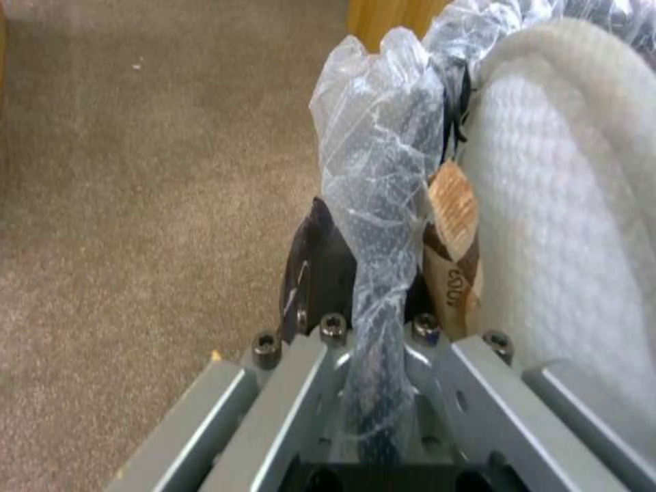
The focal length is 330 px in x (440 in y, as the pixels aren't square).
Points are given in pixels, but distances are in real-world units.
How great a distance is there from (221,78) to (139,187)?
0.240 metres

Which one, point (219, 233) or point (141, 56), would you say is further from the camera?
point (141, 56)

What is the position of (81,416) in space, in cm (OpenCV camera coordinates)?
(-22.3, 11.3, 29.8)

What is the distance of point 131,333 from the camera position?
1.128ft

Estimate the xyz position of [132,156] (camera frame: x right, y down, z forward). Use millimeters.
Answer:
(-269, -96, 457)

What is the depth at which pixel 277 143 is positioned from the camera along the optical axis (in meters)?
0.551

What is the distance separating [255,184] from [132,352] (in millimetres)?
236

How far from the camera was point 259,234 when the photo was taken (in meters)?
0.449

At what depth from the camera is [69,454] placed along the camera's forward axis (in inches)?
11.17

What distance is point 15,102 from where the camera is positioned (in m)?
0.449

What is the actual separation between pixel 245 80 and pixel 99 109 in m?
0.239

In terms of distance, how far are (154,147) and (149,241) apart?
0.431 ft

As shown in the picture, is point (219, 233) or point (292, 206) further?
point (292, 206)

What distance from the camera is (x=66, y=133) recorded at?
44.6 centimetres

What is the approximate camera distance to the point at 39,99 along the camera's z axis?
0.463m

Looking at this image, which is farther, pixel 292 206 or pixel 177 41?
pixel 177 41

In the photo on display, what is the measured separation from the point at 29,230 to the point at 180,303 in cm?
17.8

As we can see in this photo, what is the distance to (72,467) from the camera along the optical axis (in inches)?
11.03

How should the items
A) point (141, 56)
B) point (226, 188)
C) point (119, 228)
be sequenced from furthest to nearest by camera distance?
point (141, 56)
point (226, 188)
point (119, 228)

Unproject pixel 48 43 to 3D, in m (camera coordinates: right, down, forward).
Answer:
(-0.443, -0.246, 0.521)

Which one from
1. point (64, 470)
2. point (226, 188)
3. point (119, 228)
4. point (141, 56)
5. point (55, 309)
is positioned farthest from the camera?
point (141, 56)

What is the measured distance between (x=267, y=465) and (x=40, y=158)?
1.679ft

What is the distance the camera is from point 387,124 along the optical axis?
11.7cm
